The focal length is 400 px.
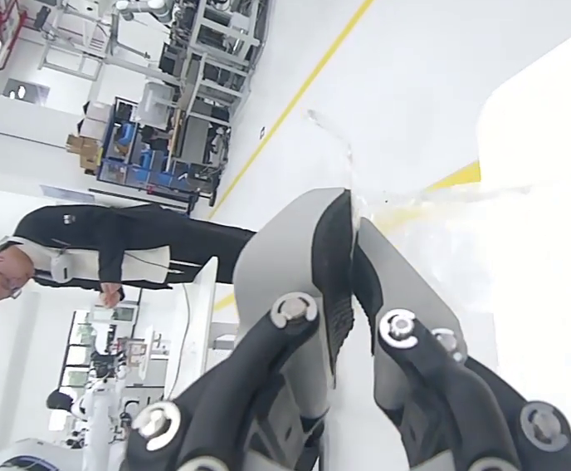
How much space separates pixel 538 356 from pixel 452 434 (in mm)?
375

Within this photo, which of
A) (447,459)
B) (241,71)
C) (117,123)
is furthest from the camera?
(117,123)

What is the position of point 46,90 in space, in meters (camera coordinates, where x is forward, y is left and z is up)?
(6.873, 3.859, 2.338)

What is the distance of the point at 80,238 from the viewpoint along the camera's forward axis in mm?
1748

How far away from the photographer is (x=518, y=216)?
1.330 feet

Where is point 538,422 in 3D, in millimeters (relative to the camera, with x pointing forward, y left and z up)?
(68, -48, -36)

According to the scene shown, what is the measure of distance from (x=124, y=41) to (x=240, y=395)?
6.529 meters

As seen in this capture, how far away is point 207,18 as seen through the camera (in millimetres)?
4717

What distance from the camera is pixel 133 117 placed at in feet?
18.694

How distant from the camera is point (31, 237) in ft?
5.594

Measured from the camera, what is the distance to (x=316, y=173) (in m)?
2.489

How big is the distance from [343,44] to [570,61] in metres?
2.309

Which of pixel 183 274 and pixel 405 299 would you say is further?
pixel 183 274

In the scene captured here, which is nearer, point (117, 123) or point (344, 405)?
point (344, 405)

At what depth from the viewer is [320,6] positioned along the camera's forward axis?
294.8cm

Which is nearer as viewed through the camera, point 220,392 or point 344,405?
point 220,392

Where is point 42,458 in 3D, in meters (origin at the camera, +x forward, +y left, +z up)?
(1.519, 0.859, -0.788)

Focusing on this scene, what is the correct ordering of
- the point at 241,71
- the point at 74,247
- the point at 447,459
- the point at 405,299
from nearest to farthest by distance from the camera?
the point at 447,459 → the point at 405,299 → the point at 74,247 → the point at 241,71

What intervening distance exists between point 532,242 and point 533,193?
2.10 inches

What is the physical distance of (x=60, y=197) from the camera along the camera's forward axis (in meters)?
6.769

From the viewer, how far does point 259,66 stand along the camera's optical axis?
14.608ft

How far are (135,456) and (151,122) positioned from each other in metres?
5.823

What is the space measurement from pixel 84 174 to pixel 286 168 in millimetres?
4804
